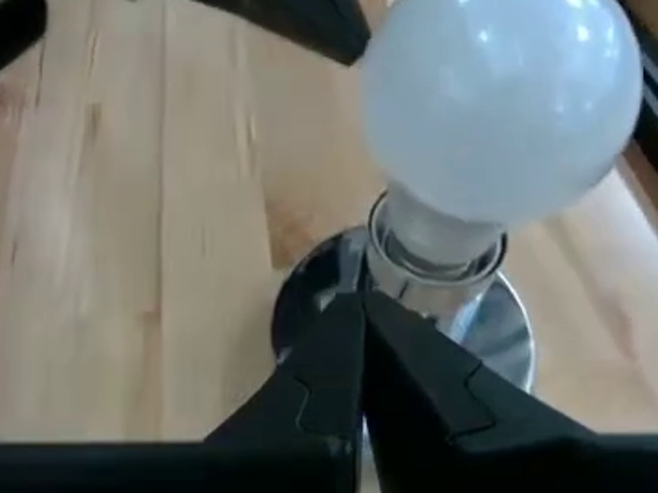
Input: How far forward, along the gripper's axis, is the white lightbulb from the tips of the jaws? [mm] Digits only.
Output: 13
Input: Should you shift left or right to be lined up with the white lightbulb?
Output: right
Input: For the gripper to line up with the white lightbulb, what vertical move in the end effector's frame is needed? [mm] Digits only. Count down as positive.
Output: -43
